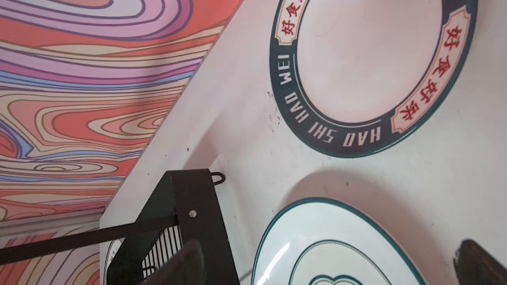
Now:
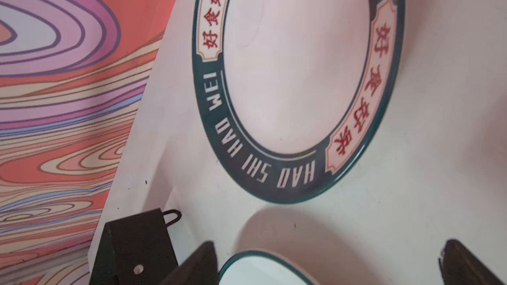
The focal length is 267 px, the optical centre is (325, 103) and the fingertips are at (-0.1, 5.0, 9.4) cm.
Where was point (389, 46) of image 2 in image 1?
[460, 42]
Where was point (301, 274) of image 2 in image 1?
[358, 211]
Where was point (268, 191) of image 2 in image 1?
[334, 149]
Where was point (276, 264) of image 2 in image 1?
[333, 208]
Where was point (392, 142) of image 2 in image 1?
[447, 117]
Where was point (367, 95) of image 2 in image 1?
[435, 77]
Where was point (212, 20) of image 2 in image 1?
[292, 12]
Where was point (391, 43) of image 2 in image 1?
[462, 40]
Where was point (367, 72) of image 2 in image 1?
[435, 61]
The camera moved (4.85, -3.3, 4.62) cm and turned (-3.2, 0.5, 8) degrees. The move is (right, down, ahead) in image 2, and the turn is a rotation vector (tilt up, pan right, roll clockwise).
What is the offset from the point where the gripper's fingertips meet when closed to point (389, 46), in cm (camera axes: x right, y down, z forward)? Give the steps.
In image 1: (460, 42)
Lens distortion: small
Corrected for the turn = (460, 42) rotated by (3.2, -0.5, -8) degrees = (448, 8)
Parallax in x = 448 - 389 = 59 px
Pixels from centre = 448 - 325 = 123 px
Depth = (focal length · move right - pixels from centre · move ahead) / parallax = (267 · 4.85 - 123 · 4.62) / 59 = (1294.95 - 568.26) / 59 = 726.69 / 59 = 12.3 cm
Right of the camera = (x - centre x) · depth / focal length = (389 - 325) · 12.3 / 267 = 2.9 cm
Down from the camera = (y - centre y) · depth / focal length = (46 - 103) · 12.3 / 267 = -2.6 cm
Offset = (right, down, depth) - fingertips = (2.9, -2.6, 12.3) - (-0.1, 5.0, 9.4) = (3.0, -7.6, 2.9) cm
If I closed now, would that point be between the fingertips? no
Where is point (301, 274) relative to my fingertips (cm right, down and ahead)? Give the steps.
In image 1: (358, 211)
Lens distortion: small
Corrected for the turn = (358, 211) rotated by (3.2, -0.5, -8) degrees = (368, 189)
Parallax in y = 189 - 274 = -85 px
Pixels from centre = 189 - 103 = 86 px
Depth = (focal length · move down - pixels from centre · move ahead) / parallax = (267 · (-3.3) - 86 · 4.62) / (-85) = (-881.1 - 397.32) / (-85) = -1278.42 / (-85) = 15.0 cm
Right of the camera ≈ -1.3 cm
Down from the camera ≈ 8.9 cm
Offset = (right, down, depth) - fingertips = (-1.3, 8.9, 15.0) - (-0.1, 5.0, 9.4) = (-1.2, 3.9, 5.6) cm
If I closed now, would that point be between the fingertips? no
